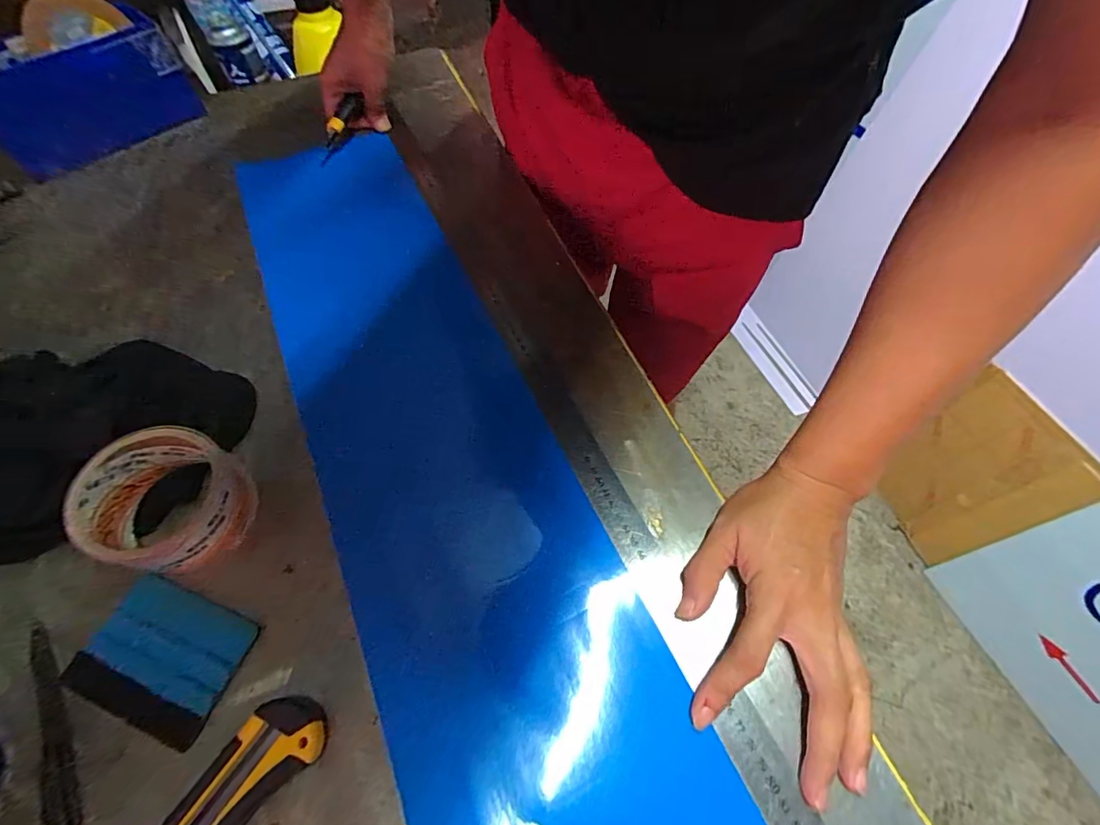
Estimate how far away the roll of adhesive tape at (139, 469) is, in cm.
32.4
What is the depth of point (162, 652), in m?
0.30
